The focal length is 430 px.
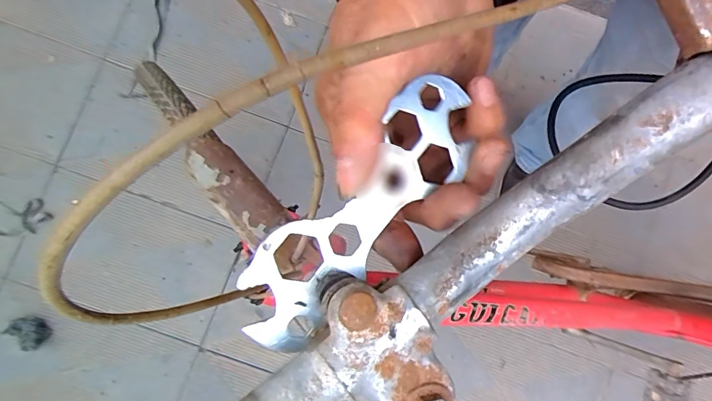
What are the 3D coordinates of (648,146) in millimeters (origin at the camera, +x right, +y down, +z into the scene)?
(94, -17, 133)

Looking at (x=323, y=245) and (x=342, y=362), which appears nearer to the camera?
(x=342, y=362)

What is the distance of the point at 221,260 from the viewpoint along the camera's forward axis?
4.869 feet

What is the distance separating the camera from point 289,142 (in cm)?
155.3

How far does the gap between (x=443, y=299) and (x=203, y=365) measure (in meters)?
1.29

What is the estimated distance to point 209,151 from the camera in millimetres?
511

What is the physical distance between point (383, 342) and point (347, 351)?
0.01 m

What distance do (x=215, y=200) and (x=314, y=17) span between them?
1482 millimetres

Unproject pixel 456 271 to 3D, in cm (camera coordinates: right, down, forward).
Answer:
(3.7, 2.6, 15.2)

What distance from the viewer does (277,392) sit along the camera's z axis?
137 millimetres

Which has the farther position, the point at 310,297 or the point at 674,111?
the point at 310,297

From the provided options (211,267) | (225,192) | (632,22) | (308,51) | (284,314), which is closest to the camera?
(284,314)

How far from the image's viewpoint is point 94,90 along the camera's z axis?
2506 mm

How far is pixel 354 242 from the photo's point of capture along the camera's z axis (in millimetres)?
170

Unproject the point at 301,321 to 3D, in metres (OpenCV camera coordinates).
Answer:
(-0.020, 0.046, 0.163)

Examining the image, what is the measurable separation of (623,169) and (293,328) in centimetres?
12.9

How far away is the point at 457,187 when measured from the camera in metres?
0.17

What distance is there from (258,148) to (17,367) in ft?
3.11

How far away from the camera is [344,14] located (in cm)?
17.1

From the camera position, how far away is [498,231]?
0.15 m

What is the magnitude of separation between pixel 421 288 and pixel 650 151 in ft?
0.29

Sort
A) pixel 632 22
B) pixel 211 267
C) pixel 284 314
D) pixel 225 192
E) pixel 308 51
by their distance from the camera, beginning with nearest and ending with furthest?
pixel 284 314 < pixel 225 192 < pixel 632 22 < pixel 211 267 < pixel 308 51

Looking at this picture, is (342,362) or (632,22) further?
(632,22)
